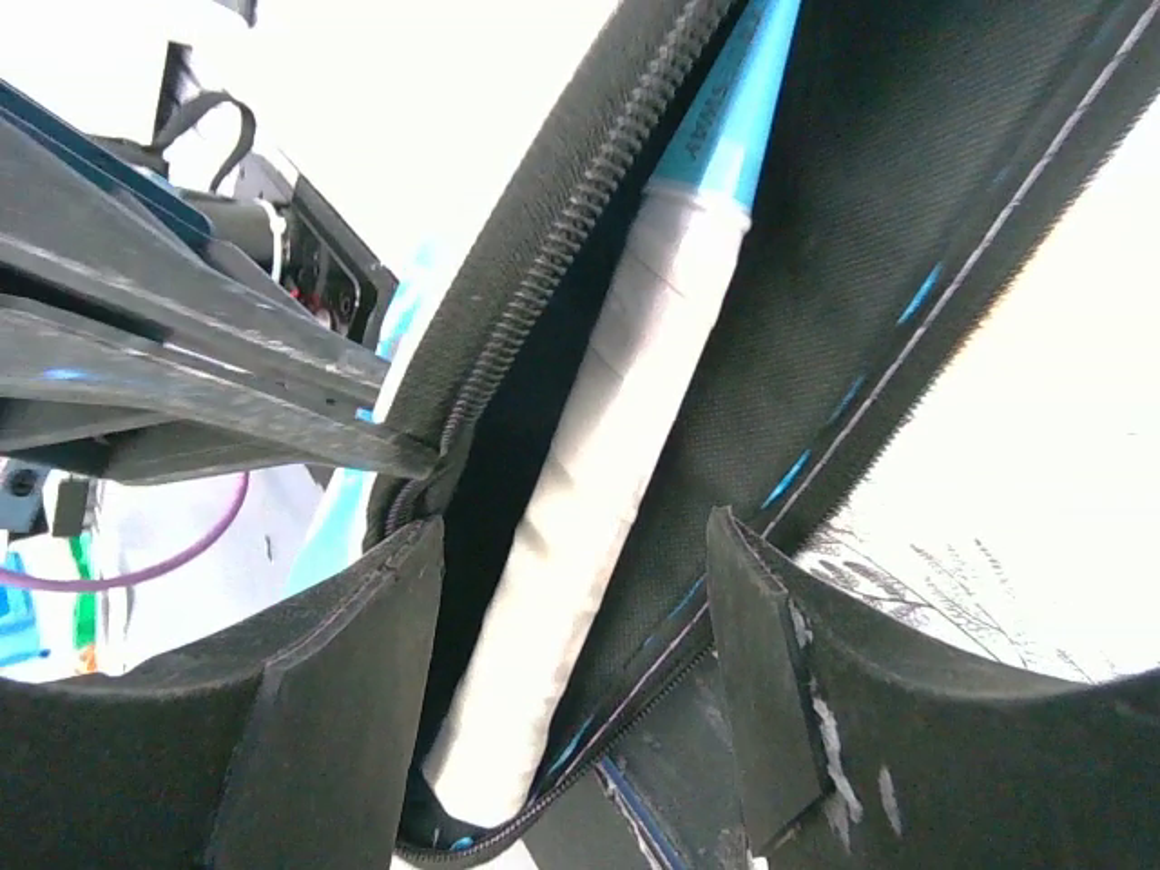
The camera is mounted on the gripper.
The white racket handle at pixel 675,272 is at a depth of 13.6 cm.
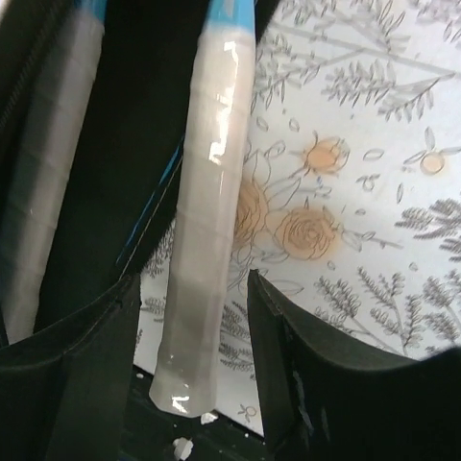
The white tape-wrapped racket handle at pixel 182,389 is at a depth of 16.3 cm.
